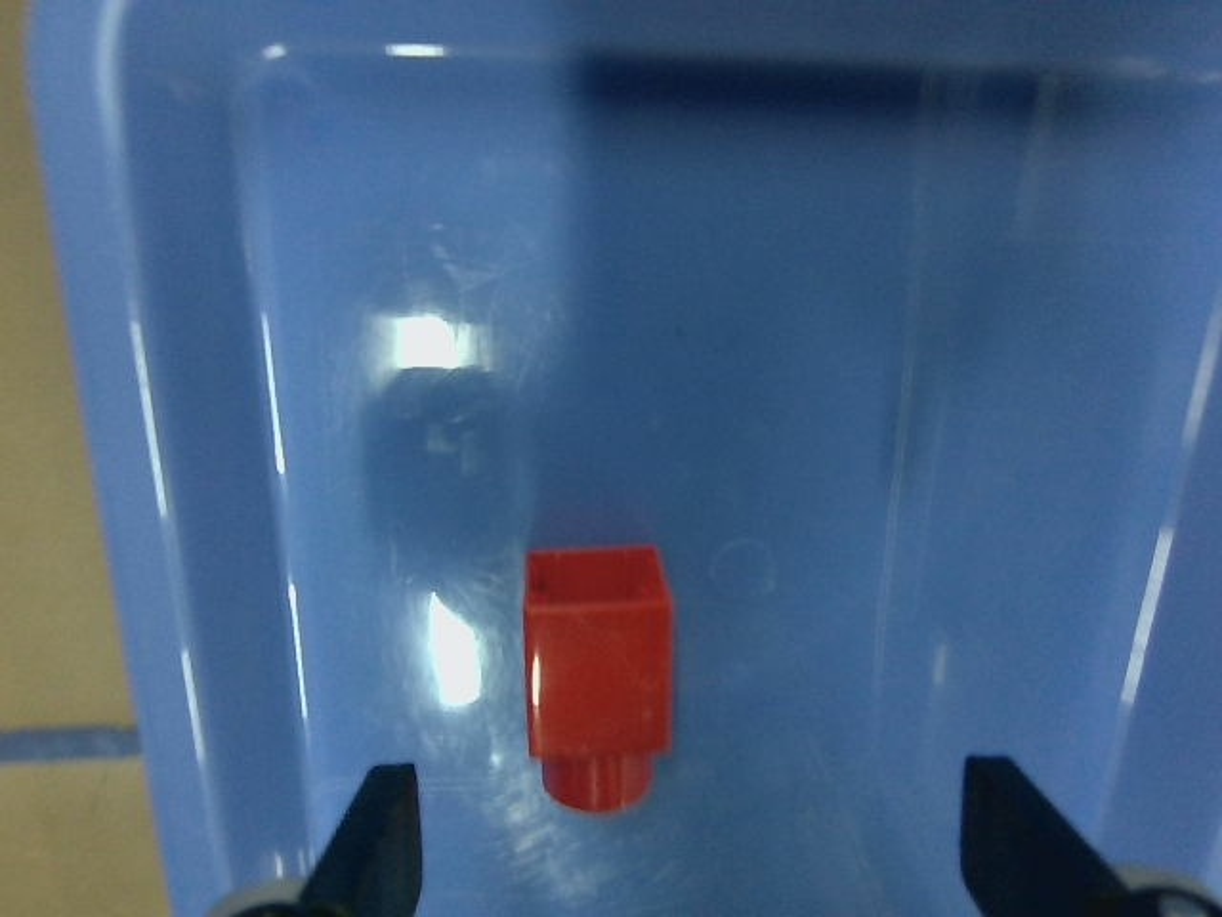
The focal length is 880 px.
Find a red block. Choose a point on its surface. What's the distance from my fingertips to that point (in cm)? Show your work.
Where the fingertips would meet: at (684, 778), depth: about 16.0 cm
Red block: at (596, 616), depth: about 18.7 cm
Forward = object depth - fingertip depth = 18.7 - 16.0 = 2.7 cm
Right of the fingertips: about -1.7 cm
Down from the fingertips: about -2.5 cm
Total distance = sqrt(forward^2 + right^2 + down^2) = sqrt(2.7^2 + (-1.7)^2 + (-2.5)^2) = 4.1 cm
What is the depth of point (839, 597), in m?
0.226
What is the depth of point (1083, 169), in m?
0.199
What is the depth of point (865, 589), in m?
0.226
